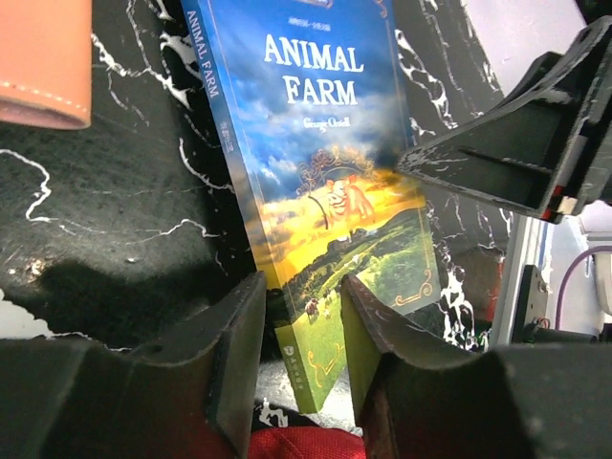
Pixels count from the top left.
The surface at (x=500, y=224) lies at roughly 40 cm from the camera.
The surface at (x=289, y=120) has a depth from the camera of 17 cm.
The surface at (x=505, y=338) and the surface at (x=447, y=14) sit about 33 cm from each other.
